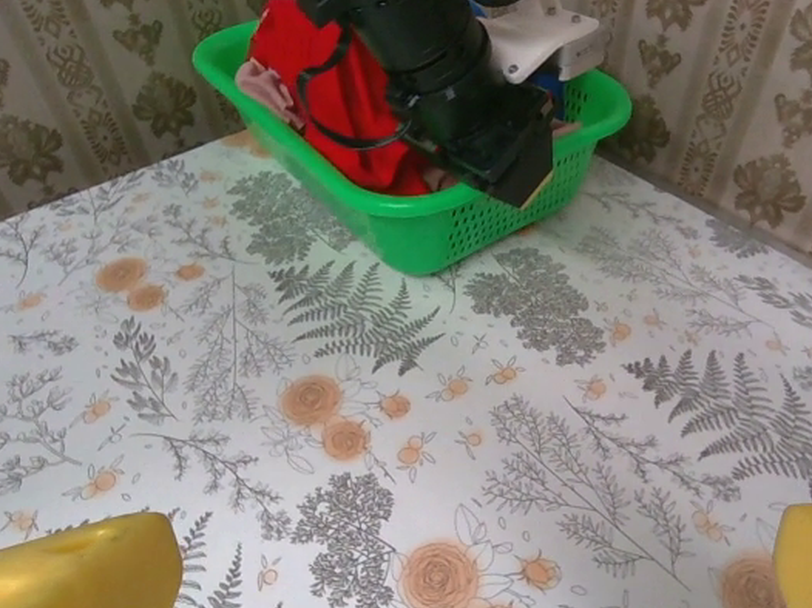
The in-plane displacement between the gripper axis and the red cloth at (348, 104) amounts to 3 in left and 1 in up.
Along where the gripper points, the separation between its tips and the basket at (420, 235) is 13 in.
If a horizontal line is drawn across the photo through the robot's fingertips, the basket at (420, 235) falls above it.
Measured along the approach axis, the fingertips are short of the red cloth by 14 in.
